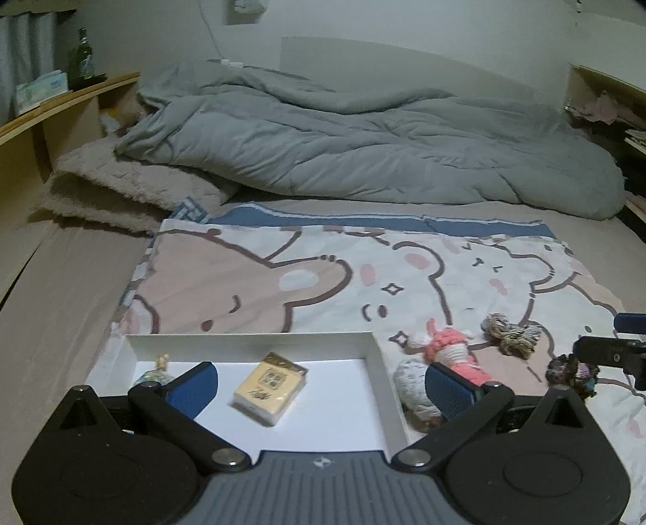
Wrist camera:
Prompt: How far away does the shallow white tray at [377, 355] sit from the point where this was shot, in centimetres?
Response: Looks like 35.7 cm.

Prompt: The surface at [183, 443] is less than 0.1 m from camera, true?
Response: Yes.

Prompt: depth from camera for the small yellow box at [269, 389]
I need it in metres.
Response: Looks like 0.318 m.

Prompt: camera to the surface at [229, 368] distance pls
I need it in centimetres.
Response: It's about 36.0 cm away.

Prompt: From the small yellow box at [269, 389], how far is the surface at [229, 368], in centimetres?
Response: It comes to 7.2 cm.

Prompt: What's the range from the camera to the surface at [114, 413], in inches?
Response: About 3.0 in from the camera.

